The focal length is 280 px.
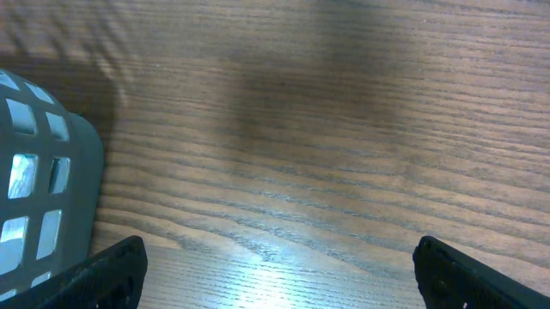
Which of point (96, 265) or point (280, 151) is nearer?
point (96, 265)

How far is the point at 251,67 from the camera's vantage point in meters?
0.21

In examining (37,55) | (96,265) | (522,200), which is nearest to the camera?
(96,265)

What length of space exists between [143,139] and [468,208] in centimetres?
23.6

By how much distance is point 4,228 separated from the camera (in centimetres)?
13.2

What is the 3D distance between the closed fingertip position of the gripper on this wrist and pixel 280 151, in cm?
11.2

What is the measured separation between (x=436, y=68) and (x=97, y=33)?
260 millimetres

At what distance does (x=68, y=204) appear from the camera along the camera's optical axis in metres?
0.17

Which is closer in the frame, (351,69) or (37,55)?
(351,69)

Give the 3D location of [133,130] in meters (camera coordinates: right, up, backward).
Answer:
(-0.110, 0.019, -0.212)

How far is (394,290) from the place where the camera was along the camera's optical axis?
18.7cm

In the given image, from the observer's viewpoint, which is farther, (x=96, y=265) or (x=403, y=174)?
(x=403, y=174)

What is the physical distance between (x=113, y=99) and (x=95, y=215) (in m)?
0.09

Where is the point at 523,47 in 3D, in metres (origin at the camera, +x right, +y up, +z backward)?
(0.169, 0.074, -0.190)

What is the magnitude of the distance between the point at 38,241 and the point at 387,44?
25.0 centimetres

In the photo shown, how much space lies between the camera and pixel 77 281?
68 millimetres

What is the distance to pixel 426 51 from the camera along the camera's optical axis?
0.20 meters

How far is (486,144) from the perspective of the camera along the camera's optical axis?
7.40 inches

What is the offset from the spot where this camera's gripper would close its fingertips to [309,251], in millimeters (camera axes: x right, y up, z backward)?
(24, -34, -99)

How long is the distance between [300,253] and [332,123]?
0.09 meters

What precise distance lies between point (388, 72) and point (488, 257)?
0.466ft

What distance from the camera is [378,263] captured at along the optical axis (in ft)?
0.62

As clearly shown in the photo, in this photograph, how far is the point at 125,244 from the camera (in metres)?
0.09

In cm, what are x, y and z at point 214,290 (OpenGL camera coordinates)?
(-4.5, -9.7, -19.8)

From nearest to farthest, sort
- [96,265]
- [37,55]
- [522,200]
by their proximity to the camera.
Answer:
[96,265] < [522,200] < [37,55]

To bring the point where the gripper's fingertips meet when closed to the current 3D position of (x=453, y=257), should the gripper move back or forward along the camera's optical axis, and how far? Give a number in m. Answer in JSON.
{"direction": "back", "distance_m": 0.020}

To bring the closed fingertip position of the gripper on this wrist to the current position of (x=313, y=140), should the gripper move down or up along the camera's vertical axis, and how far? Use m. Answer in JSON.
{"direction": "up", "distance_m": 0.044}
